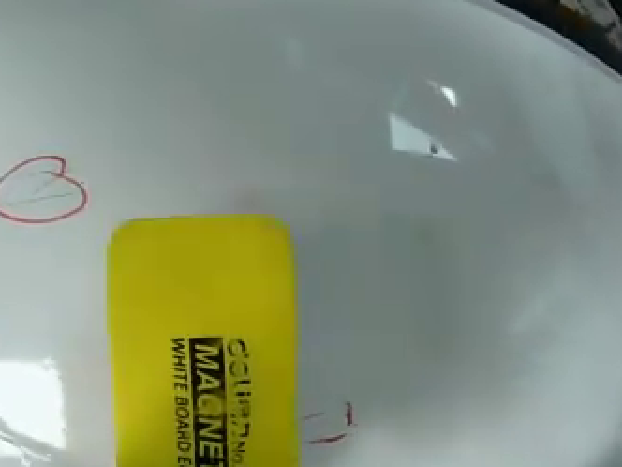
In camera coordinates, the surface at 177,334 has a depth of 8.2 centimetres.
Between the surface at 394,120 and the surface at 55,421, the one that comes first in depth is the surface at 55,421.
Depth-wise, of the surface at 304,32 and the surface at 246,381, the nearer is the surface at 246,381.
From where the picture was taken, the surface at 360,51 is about 19.2 centimetres away.
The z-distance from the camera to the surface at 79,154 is 14.7 centimetres.
